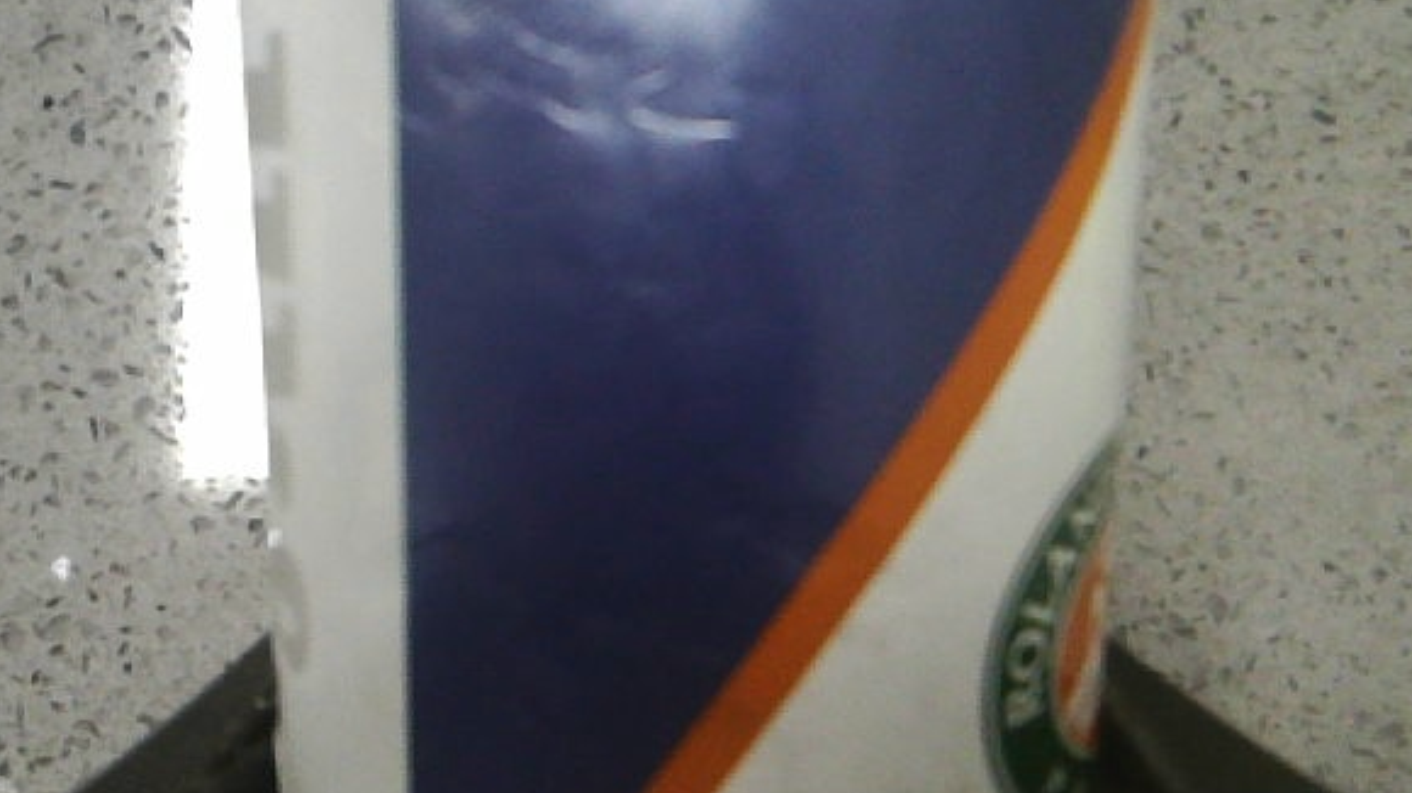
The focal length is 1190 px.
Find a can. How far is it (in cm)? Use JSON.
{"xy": [697, 154], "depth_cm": 7.4}
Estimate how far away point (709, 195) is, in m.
0.075
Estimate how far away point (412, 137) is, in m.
0.076
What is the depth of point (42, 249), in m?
0.146
